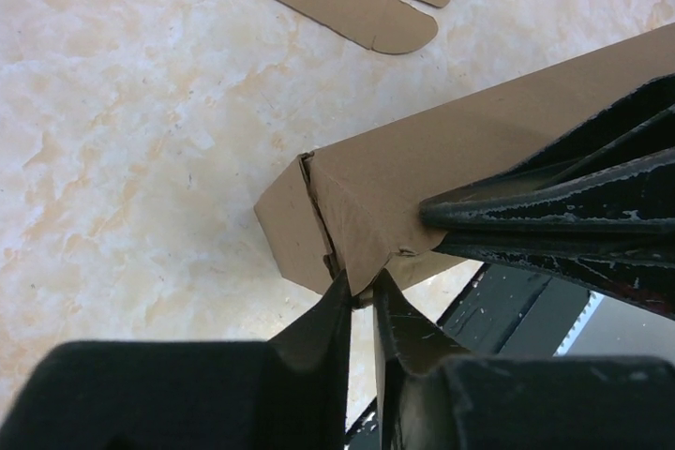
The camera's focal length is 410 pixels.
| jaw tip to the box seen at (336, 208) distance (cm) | 3 |
